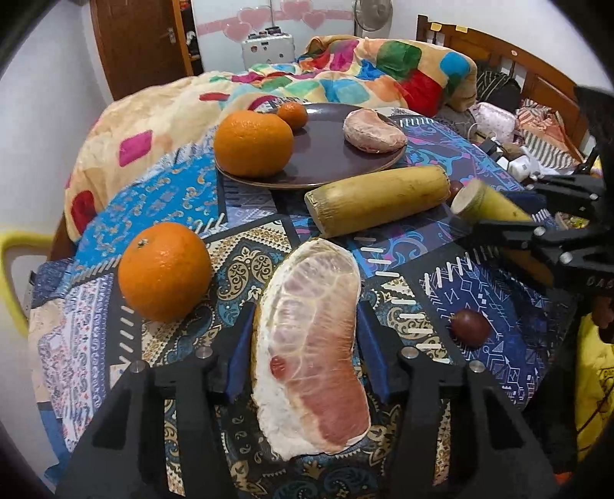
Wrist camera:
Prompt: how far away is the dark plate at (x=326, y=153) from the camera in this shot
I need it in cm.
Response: Roughly 21.7 cm

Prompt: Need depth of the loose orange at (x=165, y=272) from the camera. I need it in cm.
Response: Roughly 10.7 cm

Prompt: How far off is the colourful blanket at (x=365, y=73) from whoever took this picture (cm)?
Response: Roughly 58.1 cm

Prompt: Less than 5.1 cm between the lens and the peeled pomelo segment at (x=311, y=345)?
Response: No

